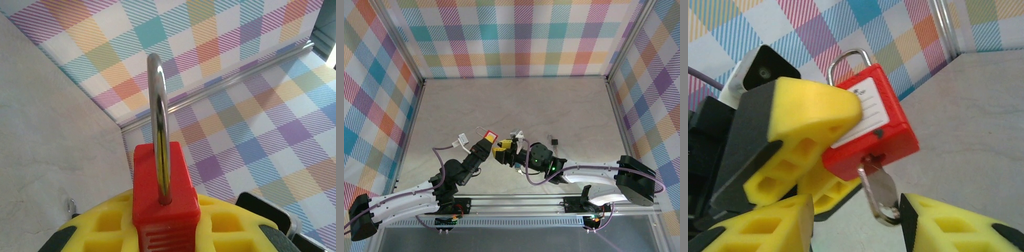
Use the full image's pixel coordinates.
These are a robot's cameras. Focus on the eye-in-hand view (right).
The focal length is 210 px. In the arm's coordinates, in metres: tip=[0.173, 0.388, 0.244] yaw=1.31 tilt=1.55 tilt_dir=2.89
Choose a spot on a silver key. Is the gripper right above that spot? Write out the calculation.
Silver key: pixel (878, 191)
Spot straight below the gripper: (856, 204)
Gap right in the image: about 0.013 m
Gap up in the image: about -0.005 m, after correcting for the viewing angle (in raw pixels, the point is above the landing spot)
Image right, in the arm's axes = (cos(yaw), sin(yaw)) = (cos(1.31), sin(1.31)) = (0.258, 0.966)
Image up, in the arm's axes = (-sin(yaw), cos(yaw)) = (-0.966, 0.258)
Move = gap right * image right + gap up * image up = 0.013 * (0.258, 0.966) + (-0.005) * (-0.966, 0.258) = (0.008, 0.011) m
New position = tip + move = (0.173, 0.388) + (0.008, 0.011) = (0.181, 0.399) m
Length of the move = sqrt(0.008^2 + 0.011^2) = 0.014 m
Lined up (within 0.02 m)? 0.014 < 0.02, so yes
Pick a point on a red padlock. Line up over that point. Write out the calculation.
Red padlock: pixel (872, 131)
Spot straight below the gripper: (856, 204)
Gap right in the image: about 0.021 m
Gap up in the image: about 0.007 m
Image right, in the arm's axes = (cos(yaw), sin(yaw)) = (cos(1.31), sin(1.31)) = (0.258, 0.966)
Image up, in the arm's axes = (-sin(yaw), cos(yaw)) = (-0.966, 0.258)
Move = gap right * image right + gap up * image up = 0.021 * (0.258, 0.966) + 0.007 * (-0.966, 0.258) = (-0.001, 0.022) m
New position = tip + move = (0.173, 0.388) + (-0.001, 0.022) = (0.172, 0.410) m
Length of the move = sqrt((-0.001)^2 + 0.022^2) = 0.022 m
Lined up before the move (within 0.02 m)? 0.022 >= 0.02, so no
